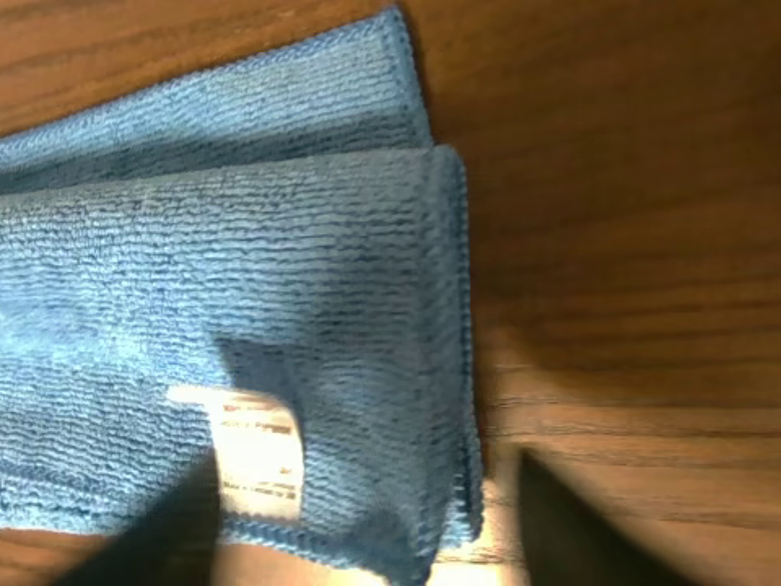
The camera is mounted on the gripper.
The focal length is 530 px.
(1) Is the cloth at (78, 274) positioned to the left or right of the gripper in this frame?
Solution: left
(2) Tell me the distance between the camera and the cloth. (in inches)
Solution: 4.7
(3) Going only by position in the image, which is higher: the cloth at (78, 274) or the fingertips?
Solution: the cloth at (78, 274)
